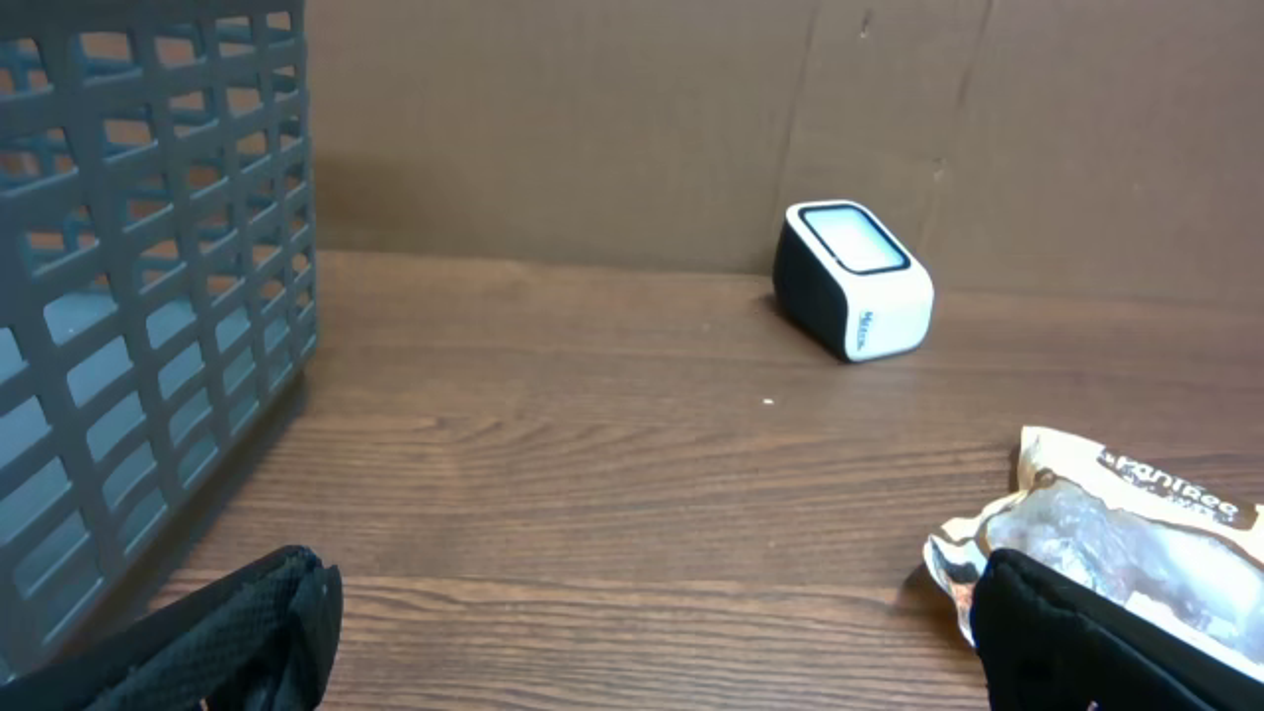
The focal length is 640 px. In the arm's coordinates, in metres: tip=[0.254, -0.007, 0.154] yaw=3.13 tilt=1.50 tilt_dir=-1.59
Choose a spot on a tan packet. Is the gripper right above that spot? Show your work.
Tan packet: at (1156, 542)
Spot straight below the gripper: below the picture
Error right in the picture ≈ 0.271 m
Error up in the picture ≈ 0.159 m
Picture right, in the arm's axes = (cos(yaw), sin(yaw)) = (cos(3.13), sin(3.13)) = (-1.000, 0.012)
Picture up, in the arm's axes = (-sin(yaw), cos(yaw)) = (-0.012, -1.000)
Move = error right × picture right + error up × picture up = 0.271 × (-1.000, 0.012) + 0.159 × (-0.012, -1.000) = (-0.273, -0.156) m
Target = tip + move = (0.254, -0.007) + (-0.273, -0.156) = (-0.019, -0.163) m
Length of the move = √((-0.273)² + (-0.156)²) = 0.314 m
Lined up (within 0.02 m)? 0.314 ≥ 0.02, so no
